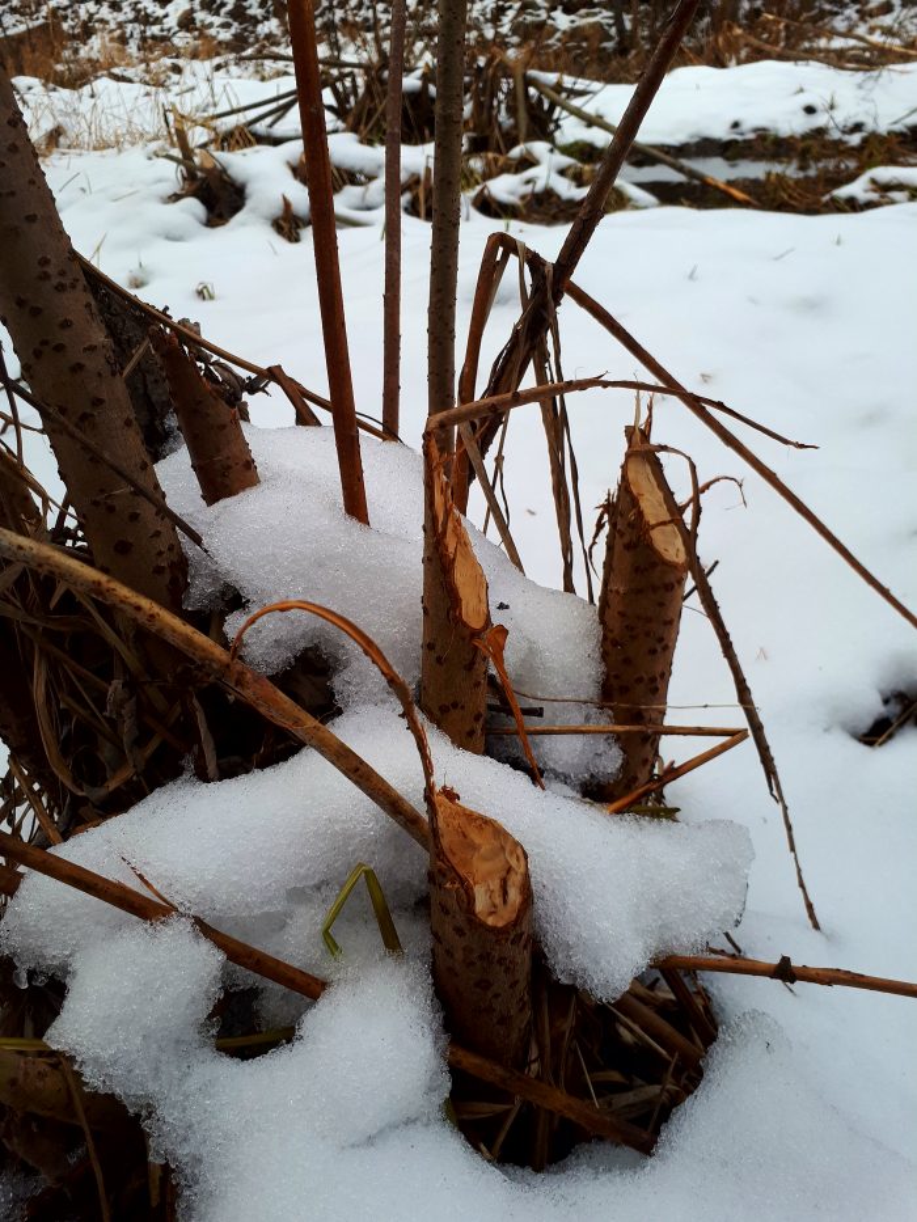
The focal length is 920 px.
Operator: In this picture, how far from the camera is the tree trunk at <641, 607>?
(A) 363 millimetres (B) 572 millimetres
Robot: B
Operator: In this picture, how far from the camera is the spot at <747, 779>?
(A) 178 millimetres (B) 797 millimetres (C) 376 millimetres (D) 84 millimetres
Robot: B
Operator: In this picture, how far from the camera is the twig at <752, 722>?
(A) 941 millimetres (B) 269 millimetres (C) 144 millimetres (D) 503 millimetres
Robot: D
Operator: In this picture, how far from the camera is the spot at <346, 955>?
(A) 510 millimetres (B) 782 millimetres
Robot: A
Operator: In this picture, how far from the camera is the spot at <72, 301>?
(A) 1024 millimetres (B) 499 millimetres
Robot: B
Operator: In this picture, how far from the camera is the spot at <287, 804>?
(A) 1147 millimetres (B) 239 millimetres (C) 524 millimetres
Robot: C
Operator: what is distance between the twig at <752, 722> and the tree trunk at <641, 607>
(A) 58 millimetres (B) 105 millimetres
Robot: B
